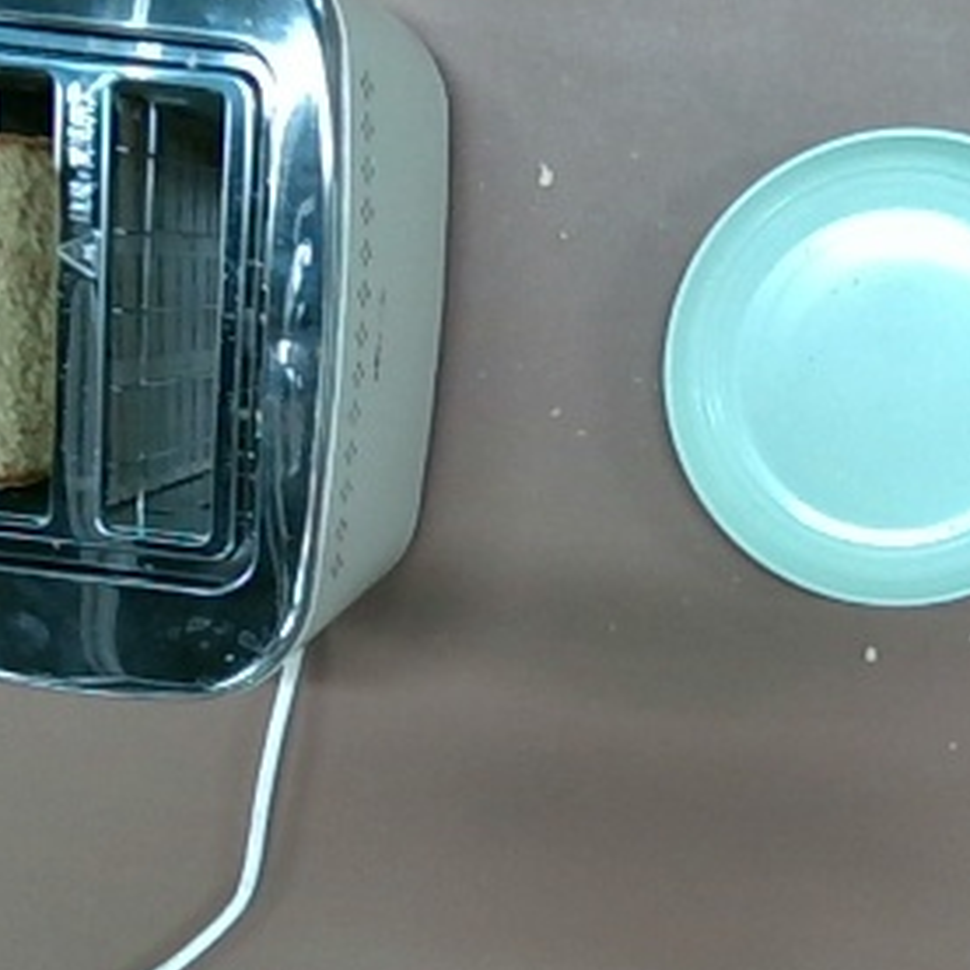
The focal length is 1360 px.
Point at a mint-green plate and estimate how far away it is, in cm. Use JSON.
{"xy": [905, 337], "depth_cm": 57.9}
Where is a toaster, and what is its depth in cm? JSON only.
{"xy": [243, 117], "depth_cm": 40.1}
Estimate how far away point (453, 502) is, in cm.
60.8
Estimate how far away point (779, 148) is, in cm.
57.2
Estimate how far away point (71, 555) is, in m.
0.430
